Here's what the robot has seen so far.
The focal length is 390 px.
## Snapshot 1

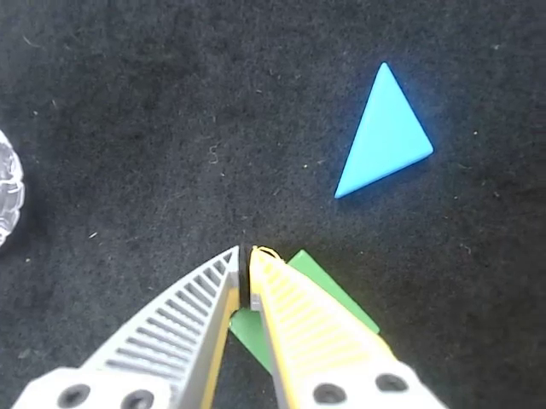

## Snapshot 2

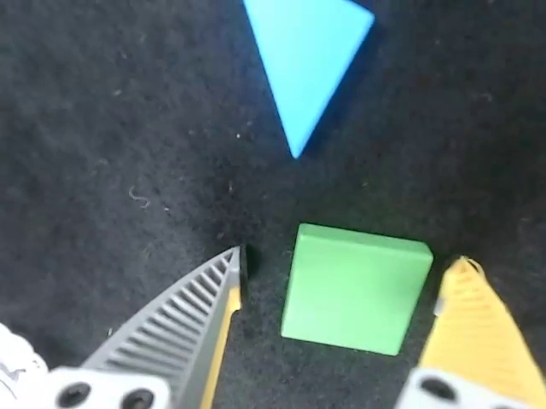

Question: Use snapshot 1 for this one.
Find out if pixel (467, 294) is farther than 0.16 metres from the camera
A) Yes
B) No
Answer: B) No

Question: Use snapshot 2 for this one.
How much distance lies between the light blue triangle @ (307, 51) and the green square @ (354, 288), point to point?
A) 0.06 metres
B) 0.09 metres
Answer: A) 0.06 metres

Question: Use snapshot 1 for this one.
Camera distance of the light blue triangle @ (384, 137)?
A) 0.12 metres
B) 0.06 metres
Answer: A) 0.12 metres

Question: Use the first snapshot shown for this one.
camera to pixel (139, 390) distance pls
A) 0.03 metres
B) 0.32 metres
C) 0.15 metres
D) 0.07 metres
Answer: D) 0.07 metres

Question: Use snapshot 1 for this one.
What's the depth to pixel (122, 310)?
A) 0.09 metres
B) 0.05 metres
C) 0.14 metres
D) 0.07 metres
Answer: C) 0.14 metres

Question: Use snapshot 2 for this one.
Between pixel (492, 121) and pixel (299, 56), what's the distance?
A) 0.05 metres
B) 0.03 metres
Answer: A) 0.05 metres

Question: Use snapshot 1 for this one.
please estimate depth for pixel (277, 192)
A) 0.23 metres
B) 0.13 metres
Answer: B) 0.13 metres

